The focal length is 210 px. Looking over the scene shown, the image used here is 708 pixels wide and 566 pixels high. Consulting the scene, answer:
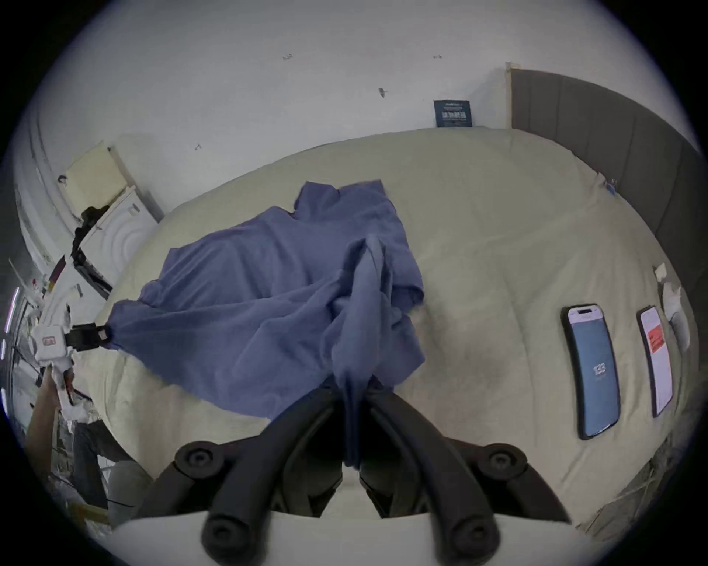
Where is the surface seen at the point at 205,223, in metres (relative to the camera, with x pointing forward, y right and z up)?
(0.541, -0.472, 0.191)

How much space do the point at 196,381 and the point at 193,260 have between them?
305mm

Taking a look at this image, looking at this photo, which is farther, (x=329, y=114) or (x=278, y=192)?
(x=329, y=114)

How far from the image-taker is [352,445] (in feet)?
0.261

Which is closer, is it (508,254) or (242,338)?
(508,254)

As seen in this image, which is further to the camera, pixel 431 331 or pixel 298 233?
pixel 298 233

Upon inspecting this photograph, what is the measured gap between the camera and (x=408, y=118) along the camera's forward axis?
2.426ft

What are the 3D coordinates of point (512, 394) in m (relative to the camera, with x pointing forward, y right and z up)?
(0.138, 0.145, -0.101)

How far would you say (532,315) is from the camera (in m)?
0.172

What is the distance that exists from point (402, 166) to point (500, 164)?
9.49 inches

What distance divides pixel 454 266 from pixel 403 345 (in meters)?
0.120

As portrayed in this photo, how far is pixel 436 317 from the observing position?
0.205 m

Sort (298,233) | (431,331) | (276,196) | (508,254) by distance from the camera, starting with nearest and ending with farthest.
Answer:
(431,331)
(508,254)
(298,233)
(276,196)

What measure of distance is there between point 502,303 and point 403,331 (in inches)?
4.62

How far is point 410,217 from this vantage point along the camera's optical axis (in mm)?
305

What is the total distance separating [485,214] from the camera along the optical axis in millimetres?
273

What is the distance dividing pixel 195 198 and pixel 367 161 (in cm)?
112.0

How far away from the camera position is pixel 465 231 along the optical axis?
0.860 ft

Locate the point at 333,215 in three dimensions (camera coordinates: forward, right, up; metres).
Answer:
(0.333, -0.035, 0.112)

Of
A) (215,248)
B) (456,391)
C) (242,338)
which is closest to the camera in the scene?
(456,391)

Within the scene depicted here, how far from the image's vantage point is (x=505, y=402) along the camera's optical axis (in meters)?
0.136

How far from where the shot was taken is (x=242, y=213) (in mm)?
482

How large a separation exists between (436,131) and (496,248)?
2.333 ft
